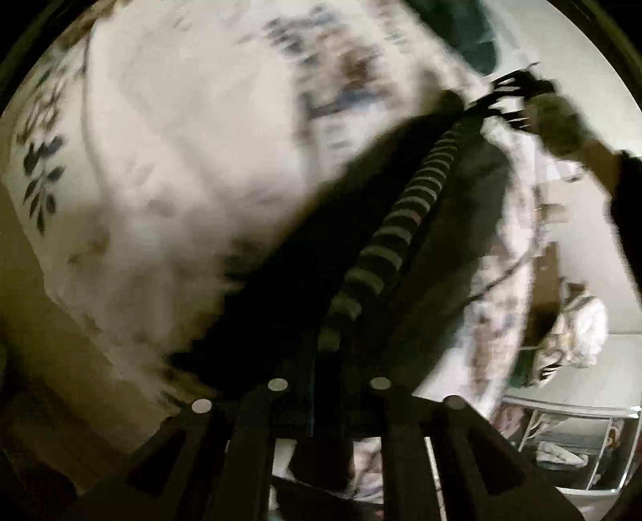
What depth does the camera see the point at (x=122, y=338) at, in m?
I'd say 0.116 m.
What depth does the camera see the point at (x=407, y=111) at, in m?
I'd say 0.250 m.
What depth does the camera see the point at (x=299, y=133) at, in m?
I'd say 0.166 m.
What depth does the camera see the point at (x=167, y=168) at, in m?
I'd say 0.125 m.
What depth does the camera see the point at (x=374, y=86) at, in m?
I'd say 0.217 m.
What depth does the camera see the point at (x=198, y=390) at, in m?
I'd say 0.140 m.
